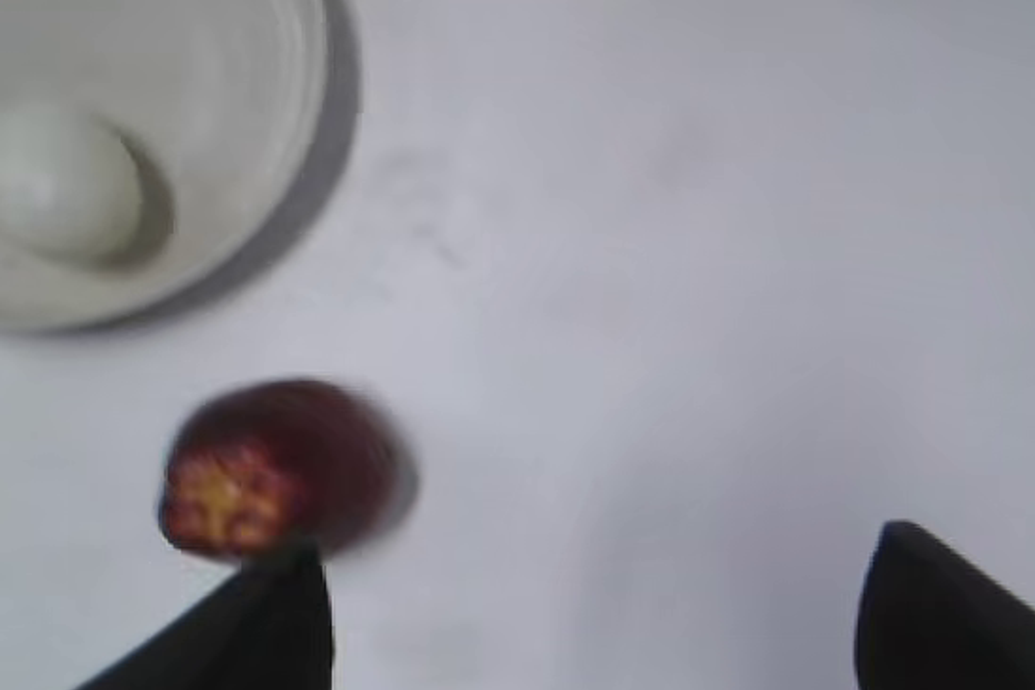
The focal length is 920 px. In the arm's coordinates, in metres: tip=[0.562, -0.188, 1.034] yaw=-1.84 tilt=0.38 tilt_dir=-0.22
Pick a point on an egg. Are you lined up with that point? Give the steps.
Egg: pixel (72, 185)
Where the gripper would land: (600, 443)
Gap right in the picture: about -0.186 m
Gap up in the picture: about 0.097 m
Picture right, in the arm's axes = (cos(yaw), sin(yaw)) = (cos(-1.84), sin(-1.84)) = (-0.266, -0.964)
Picture up, in the arm's axes = (-sin(yaw), cos(yaw)) = (0.964, -0.266)
Move = gap right * picture right + gap up * picture up = -0.186 * (-0.266, -0.964) + 0.097 * (0.964, -0.266) = (0.143, 0.154) m
Goal = tip + move = (0.562, -0.188) + (0.143, 0.154) = (0.705, -0.034) m
Length of the move = sqrt(0.143^2 + 0.154^2) = 0.210 m
Lined up (within 0.02 m)? 0.210 >= 0.02, so no
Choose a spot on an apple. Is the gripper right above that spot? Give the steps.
Apple: pixel (270, 466)
Where the gripper would land: (600, 443)
Gap right in the picture: about -0.103 m
Gap up in the picture: about 0.001 m
Picture right, in the arm's axes = (cos(yaw), sin(yaw)) = (cos(-1.84), sin(-1.84)) = (-0.266, -0.964)
Picture up, in the arm's axes = (-sin(yaw), cos(yaw)) = (0.964, -0.266)
Move = gap right * picture right + gap up * picture up = -0.103 * (-0.266, -0.964) + 0.001 * (0.964, -0.266) = (0.028, 0.099) m
Goal = tip + move = (0.562, -0.188) + (0.028, 0.099) = (0.590, -0.089) m
Length of the move = sqrt(0.028^2 + 0.099^2) = 0.103 m
Lined up (within 0.02 m)? 0.103 >= 0.02, so no
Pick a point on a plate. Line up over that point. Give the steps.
Plate: pixel (283, 163)
Where the gripper would land: (600, 443)
Gap right in the picture: about -0.115 m
Gap up in the picture: about 0.107 m
Picture right, in the arm's axes = (cos(yaw), sin(yaw)) = (cos(-1.84), sin(-1.84)) = (-0.266, -0.964)
Picture up, in the arm's axes = (-sin(yaw), cos(yaw)) = (0.964, -0.266)
Move = gap right * picture right + gap up * picture up = -0.115 * (-0.266, -0.964) + 0.107 * (0.964, -0.266) = (0.134, 0.082) m
Goal = tip + move = (0.562, -0.188) + (0.134, 0.082) = (0.696, -0.106) m
Length of the move = sqrt(0.134^2 + 0.082^2) = 0.157 m
Lined up before moving (within 0.02 m)? 0.157 >= 0.02, so no
